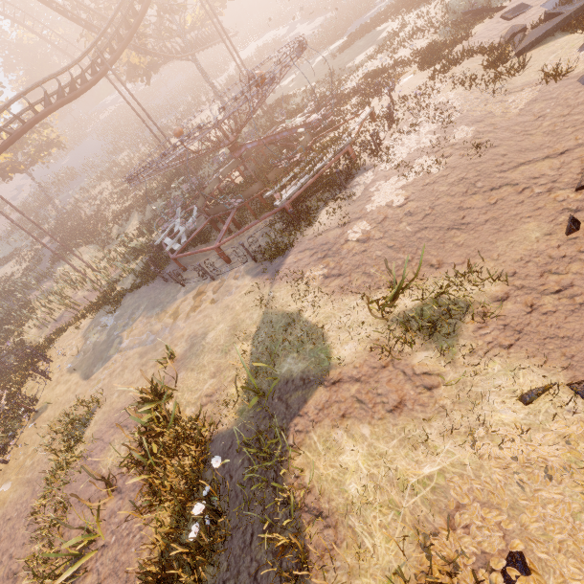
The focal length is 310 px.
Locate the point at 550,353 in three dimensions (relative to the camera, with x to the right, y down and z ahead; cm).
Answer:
(371, 89, 443)

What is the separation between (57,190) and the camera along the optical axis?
148 ft

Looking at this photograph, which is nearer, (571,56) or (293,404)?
(293,404)

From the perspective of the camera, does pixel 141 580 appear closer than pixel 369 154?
Yes

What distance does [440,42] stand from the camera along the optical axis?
1483 cm

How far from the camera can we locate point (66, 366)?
45.6 ft

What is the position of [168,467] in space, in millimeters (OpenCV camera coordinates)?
(-2528, 3607, 6222)

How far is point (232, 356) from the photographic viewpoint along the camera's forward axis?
308 inches

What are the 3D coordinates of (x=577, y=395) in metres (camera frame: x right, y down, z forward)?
(3.61, 1.32, 3.91)

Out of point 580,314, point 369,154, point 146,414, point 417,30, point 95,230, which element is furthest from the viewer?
point 95,230

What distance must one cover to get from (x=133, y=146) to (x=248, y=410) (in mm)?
49618

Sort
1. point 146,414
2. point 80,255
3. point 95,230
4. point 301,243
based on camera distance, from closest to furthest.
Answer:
point 146,414
point 301,243
point 80,255
point 95,230

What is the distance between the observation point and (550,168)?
22.0 feet

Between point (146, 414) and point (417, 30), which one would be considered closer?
point (146, 414)

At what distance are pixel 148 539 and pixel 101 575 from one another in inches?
44.9

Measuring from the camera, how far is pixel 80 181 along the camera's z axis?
1713 inches

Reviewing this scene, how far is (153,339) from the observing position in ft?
36.5

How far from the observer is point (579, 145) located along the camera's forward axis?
6724mm

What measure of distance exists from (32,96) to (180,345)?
230ft

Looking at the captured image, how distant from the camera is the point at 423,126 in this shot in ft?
34.2

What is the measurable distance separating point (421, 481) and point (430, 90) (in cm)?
1368

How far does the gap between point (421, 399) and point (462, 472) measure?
1.14 m

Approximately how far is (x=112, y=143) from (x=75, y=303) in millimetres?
37659
